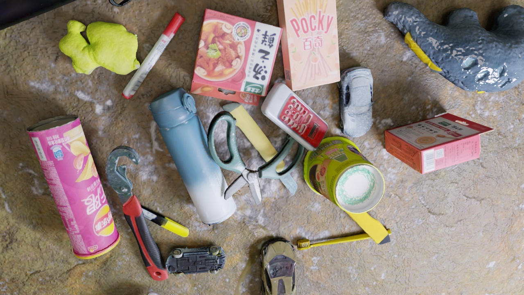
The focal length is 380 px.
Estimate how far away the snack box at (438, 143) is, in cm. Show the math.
Opposite edges: (395, 157), (492, 128)
Physical size parallel to the image plane: about 17.0 cm
Size in pixels = sqrt((492 - 395)^2 + (157 - 128)^2) = 101 px
Distance = focal length * physical size / size in pixels = 380 * 17.0 / 101 = 64.0 cm
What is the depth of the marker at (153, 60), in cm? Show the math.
Opposite edges: (181, 15), (125, 97)
Physical size parallel to the image plane: about 14.5 cm
Size in pixels = sqrt((181 - 125)^2 + (97 - 15)^2) = 99 px
Distance = focal length * physical size / size in pixels = 380 * 14.5 / 99 = 55.7 cm
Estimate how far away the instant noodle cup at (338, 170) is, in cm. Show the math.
Opposite edges: (316, 149), (372, 208)
Physical size parallel to the image plane: about 13.3 cm
Size in pixels = sqrt((372 - 316)^2 + (208 - 149)^2) = 81 px
Distance = focal length * physical size / size in pixels = 380 * 13.3 / 81 = 62.4 cm
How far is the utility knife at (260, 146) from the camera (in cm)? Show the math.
Opposite edges: (228, 102), (296, 189)
Physical size parallel to the image plane: about 18.5 cm
Size in pixels = sqrt((296 - 228)^2 + (189 - 102)^2) = 110 px
Distance = focal length * physical size / size in pixels = 380 * 18.5 / 110 = 63.9 cm
